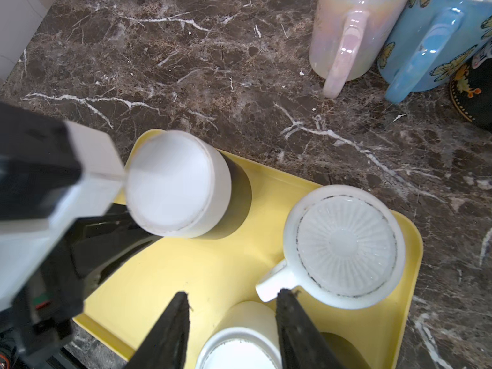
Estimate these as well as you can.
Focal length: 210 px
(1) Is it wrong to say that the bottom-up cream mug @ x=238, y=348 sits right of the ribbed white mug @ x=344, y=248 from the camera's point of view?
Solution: yes
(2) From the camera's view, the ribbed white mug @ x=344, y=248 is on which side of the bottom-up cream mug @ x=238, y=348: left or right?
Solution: right
